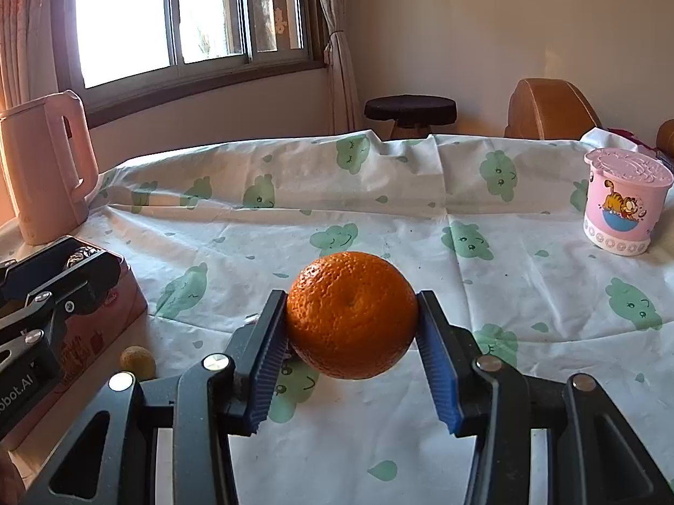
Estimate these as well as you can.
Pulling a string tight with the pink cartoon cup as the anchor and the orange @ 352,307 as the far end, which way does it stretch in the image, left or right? left
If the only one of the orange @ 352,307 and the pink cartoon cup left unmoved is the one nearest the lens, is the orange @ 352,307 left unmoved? yes
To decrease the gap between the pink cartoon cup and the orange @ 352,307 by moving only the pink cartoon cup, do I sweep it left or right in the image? left
